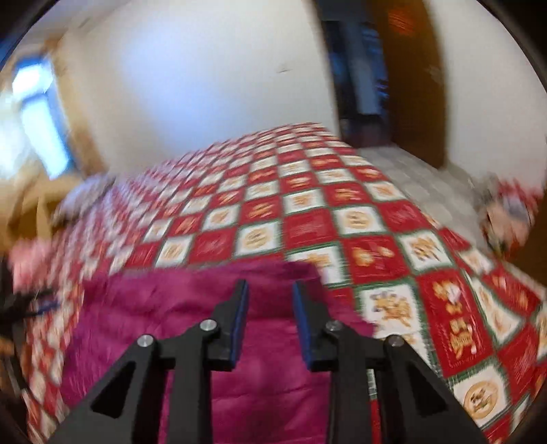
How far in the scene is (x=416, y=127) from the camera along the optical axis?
1572 mm

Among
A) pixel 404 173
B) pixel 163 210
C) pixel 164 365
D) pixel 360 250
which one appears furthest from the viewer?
pixel 404 173

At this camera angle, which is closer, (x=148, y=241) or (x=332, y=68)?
(x=148, y=241)

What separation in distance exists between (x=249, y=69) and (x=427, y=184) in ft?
6.280

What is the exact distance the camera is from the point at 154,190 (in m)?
0.847

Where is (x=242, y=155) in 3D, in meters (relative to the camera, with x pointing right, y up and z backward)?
(-0.105, 0.333, -0.849)

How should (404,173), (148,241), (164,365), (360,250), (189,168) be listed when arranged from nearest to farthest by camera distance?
(164,365) < (360,250) < (148,241) < (189,168) < (404,173)

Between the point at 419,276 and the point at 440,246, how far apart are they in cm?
8.2

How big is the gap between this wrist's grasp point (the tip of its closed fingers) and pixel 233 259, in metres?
0.250

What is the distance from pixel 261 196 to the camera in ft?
1.711

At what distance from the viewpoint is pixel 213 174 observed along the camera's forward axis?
29.67 inches

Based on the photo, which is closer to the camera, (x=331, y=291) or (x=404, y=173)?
(x=331, y=291)

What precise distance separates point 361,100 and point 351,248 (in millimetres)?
3984

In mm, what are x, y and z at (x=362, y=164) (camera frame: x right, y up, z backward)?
(275, 200, -535)

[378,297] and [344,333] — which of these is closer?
[344,333]

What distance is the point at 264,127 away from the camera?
6.332ft

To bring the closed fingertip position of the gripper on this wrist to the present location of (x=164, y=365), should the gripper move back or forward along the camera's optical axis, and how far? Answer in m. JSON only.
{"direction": "back", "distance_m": 0.063}

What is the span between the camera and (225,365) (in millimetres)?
67

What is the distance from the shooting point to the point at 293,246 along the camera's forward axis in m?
0.359

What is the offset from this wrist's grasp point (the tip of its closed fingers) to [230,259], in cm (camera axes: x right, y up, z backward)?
(-6.6, -1.0, -24.4)

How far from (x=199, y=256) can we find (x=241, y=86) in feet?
6.344

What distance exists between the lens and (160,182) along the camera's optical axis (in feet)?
2.980

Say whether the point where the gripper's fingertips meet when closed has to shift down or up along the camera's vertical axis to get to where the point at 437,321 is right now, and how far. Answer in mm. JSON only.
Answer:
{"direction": "down", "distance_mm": 73}

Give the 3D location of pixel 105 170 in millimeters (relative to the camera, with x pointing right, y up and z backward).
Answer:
(-1625, 636, -1575)

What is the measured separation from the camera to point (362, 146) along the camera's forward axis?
2213mm

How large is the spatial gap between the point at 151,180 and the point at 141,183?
4.31 inches

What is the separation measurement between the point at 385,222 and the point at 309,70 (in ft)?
6.628
